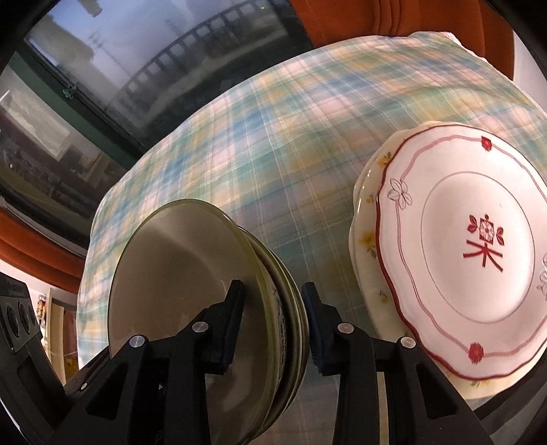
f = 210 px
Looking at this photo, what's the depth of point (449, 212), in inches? Roughly 4.3 in from the viewpoint.
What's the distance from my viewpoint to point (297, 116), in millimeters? Maybe 260 mm.
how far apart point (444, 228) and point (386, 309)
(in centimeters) My estimate is 7.2 cm.
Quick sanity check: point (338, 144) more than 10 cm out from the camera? Yes.
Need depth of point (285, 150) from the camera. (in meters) Point (285, 150) sits about 0.240 m away.
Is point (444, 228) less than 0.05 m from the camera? No.
